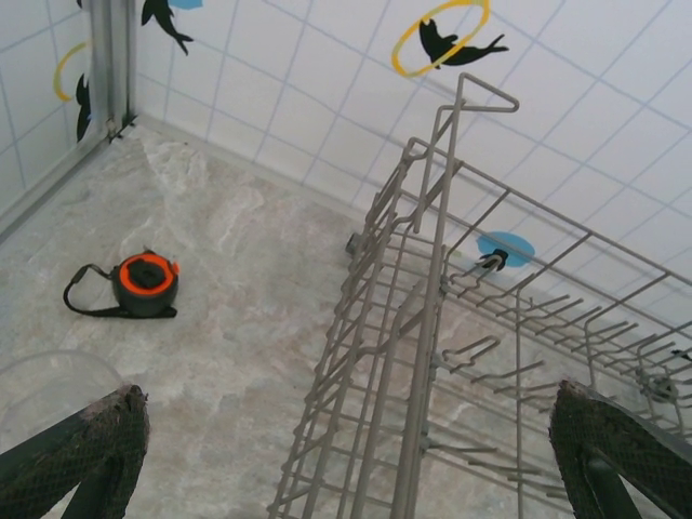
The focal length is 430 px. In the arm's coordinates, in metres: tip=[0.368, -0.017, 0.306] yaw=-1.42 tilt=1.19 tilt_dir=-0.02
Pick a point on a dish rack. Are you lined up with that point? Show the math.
Dish rack: at (452, 346)
Going straight down, the gripper lands: below the image
Offset right in the image ≈ 0.259 m
Offset up in the image ≈ 0.207 m
Image right, in the arm's axes = (cos(yaw), sin(yaw)) = (cos(-1.42), sin(-1.42)) = (0.150, -0.989)
Image up, in the arm's axes = (-sin(yaw), cos(yaw)) = (0.989, 0.150)
Move = offset right × image right + offset up × image up = 0.259 × (0.150, -0.989) + 0.207 × (0.989, 0.150) = (0.244, -0.225) m
New position = tip + move = (0.368, -0.017) + (0.244, -0.225) = (0.612, -0.242) m
Length of the move = √(0.244² + (-0.225)²) = 0.332 m
Lined up (within 0.02 m)? 0.332 ≥ 0.02, so no
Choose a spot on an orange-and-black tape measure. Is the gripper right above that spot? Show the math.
Orange-and-black tape measure: at (145, 280)
Going straight down, the gripper lands: below the image
Offset right in the image ≈ -0.088 m
Offset up in the image ≈ 0.189 m
Image right, in the arm's axes = (cos(yaw), sin(yaw)) = (cos(-1.42), sin(-1.42)) = (0.150, -0.989)
Image up, in the arm's axes = (-sin(yaw), cos(yaw)) = (0.989, 0.150)
Move = offset right × image right + offset up × image up = -0.088 × (0.150, -0.989) + 0.189 × (0.989, 0.150) = (0.174, 0.115) m
New position = tip + move = (0.368, -0.017) + (0.174, 0.115) = (0.542, 0.098) m
Length of the move = √(0.174² + 0.115²) = 0.209 m
Lined up (within 0.02 m)? 0.209 ≥ 0.02, so no
